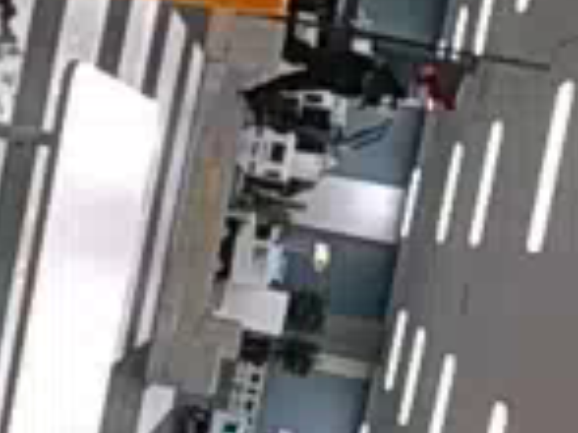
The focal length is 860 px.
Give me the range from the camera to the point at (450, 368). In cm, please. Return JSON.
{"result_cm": 874.8}
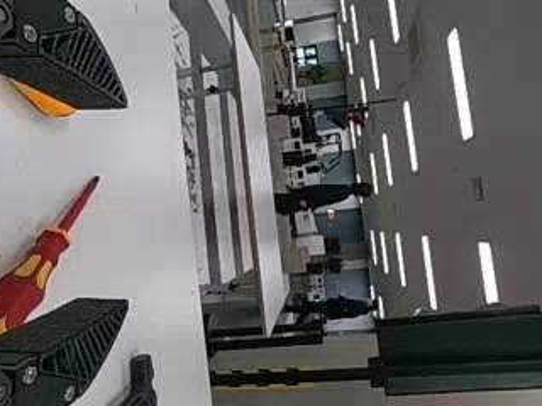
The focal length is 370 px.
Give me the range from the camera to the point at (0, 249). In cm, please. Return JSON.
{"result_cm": 26.6}
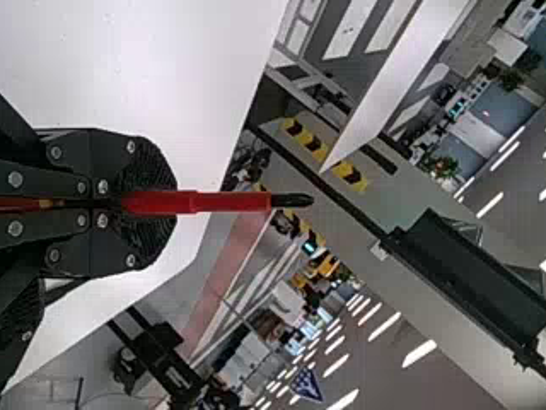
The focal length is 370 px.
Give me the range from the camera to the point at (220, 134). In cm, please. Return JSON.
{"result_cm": 63.8}
